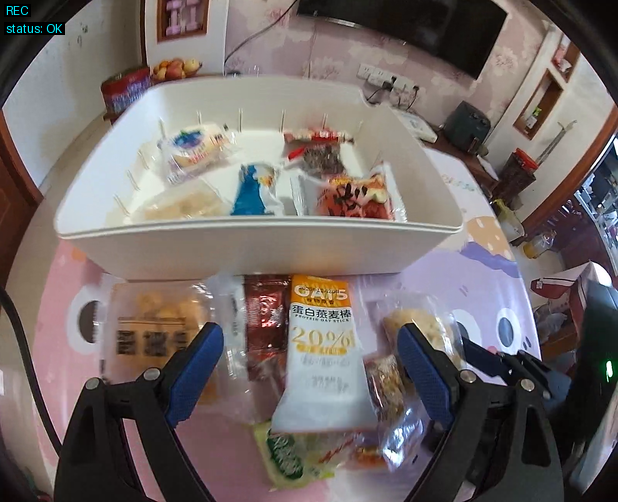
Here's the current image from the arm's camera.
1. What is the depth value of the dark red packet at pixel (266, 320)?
0.167 meters or so.
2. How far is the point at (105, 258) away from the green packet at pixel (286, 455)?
About 0.188 meters.
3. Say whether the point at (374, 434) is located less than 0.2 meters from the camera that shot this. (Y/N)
Y
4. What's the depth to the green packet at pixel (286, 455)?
Looks like 0.120 meters.
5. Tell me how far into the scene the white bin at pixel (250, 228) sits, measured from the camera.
The camera is 0.123 meters from the white bin at pixel (250, 228).
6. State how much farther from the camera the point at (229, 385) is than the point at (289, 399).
Close to 0.033 meters.
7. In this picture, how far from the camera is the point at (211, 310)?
Looks like 0.147 meters.
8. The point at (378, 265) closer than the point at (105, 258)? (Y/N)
N
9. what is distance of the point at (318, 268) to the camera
It's 0.187 meters away.
